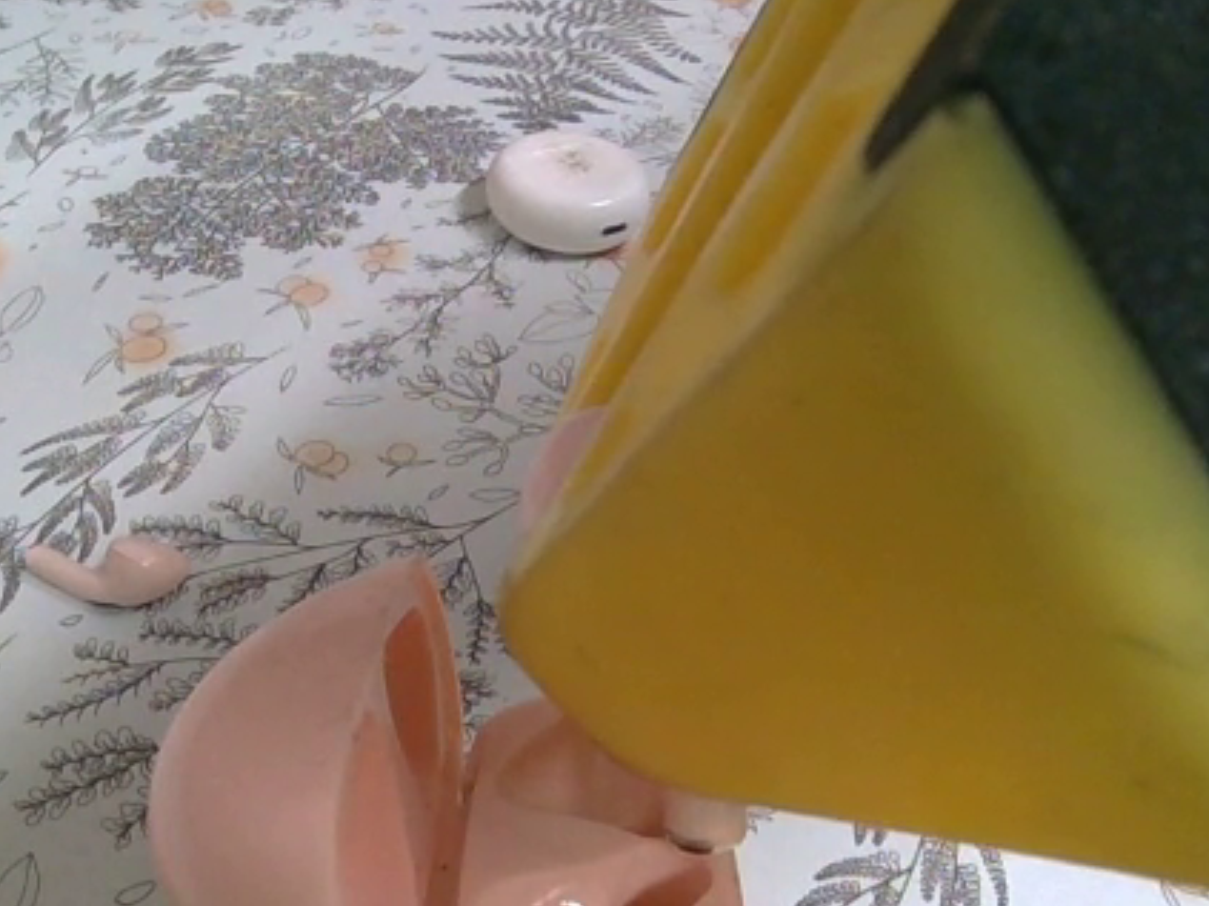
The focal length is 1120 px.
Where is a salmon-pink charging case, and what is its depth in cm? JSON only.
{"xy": [381, 884], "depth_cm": 6.9}
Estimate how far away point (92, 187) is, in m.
0.333
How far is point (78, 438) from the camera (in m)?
0.261
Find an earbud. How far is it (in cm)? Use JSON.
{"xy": [141, 570], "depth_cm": 22.4}
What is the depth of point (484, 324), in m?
0.308
